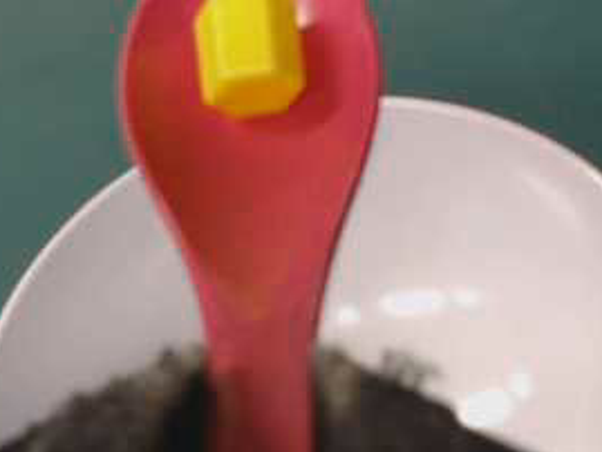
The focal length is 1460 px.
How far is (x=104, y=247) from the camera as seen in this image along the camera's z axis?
0.344 meters

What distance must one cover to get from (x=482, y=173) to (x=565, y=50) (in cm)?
10.2

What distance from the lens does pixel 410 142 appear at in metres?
0.343

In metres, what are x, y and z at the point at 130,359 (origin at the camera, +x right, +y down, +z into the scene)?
(-0.041, 0.032, 0.350)

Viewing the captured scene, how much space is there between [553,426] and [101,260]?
0.112 m

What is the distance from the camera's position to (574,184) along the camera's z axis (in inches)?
12.64

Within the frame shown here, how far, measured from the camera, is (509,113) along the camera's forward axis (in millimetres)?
417

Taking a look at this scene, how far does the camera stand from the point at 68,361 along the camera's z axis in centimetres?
33.6

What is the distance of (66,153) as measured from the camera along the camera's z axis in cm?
43.1

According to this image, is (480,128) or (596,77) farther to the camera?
(596,77)

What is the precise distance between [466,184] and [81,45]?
160 mm

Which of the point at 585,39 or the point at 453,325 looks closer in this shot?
the point at 453,325

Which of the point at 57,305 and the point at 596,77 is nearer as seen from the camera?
the point at 57,305

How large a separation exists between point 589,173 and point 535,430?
0.061m

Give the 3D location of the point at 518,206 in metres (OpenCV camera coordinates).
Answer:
(0.050, -0.004, 0.337)

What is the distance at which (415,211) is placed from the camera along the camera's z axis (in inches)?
13.82

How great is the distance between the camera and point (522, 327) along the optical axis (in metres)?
0.343

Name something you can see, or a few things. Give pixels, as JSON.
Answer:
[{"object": "block", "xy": [247, 52]}]
